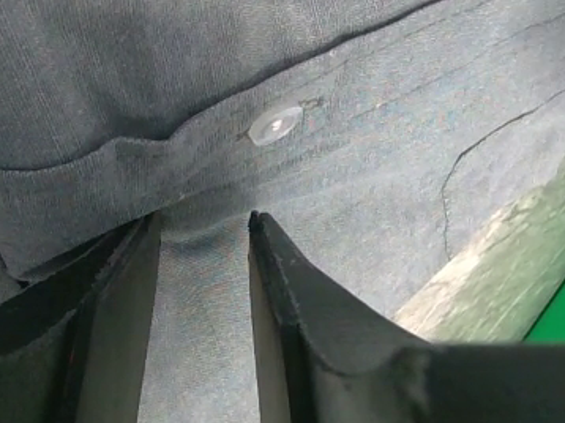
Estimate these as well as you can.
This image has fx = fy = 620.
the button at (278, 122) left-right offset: Right 19 millimeters.
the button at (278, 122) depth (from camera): 153 millimeters.
